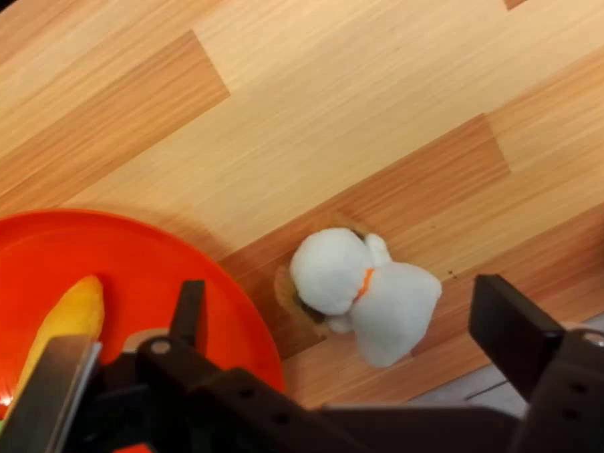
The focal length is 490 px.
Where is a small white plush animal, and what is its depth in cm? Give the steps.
Position in the image: (375, 292)
Edge pixels: (309, 236), (421, 337)
Size in pixels = sqrt((421 - 309)^2 + (337 - 236)^2) = 151 px
True size: about 6.2 cm
Depth = focal length * true size / size in pixels = 490 * 6.2 / 151 = 20.1 cm
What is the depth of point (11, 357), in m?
0.24
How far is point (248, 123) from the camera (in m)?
0.21
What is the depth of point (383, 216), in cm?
21.6
